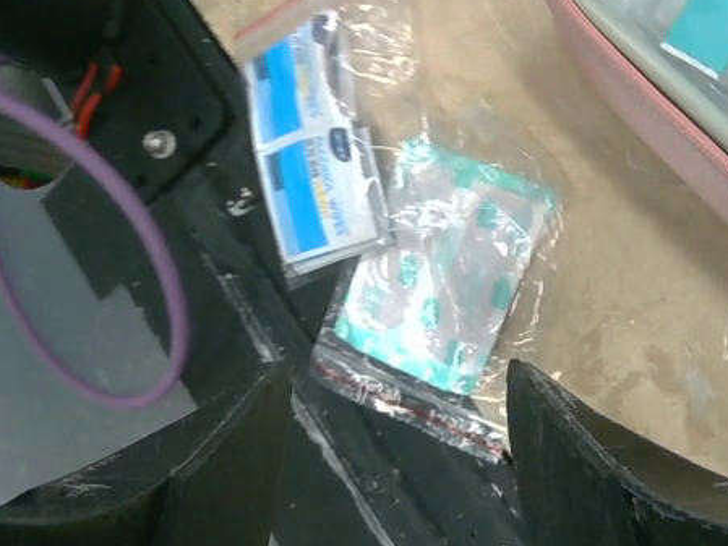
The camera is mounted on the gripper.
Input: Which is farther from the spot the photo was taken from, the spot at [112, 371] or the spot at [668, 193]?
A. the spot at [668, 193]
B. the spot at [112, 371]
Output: B
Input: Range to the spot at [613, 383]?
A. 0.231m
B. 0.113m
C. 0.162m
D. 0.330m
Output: A
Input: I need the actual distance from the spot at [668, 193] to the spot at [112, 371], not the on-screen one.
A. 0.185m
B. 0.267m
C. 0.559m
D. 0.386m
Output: B
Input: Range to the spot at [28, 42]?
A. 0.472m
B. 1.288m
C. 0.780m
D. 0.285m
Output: D
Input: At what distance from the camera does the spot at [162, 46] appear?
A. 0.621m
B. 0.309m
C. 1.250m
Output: B
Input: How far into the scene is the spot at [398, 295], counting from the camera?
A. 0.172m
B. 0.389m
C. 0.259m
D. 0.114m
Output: C
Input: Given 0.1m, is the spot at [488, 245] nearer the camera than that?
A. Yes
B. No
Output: B
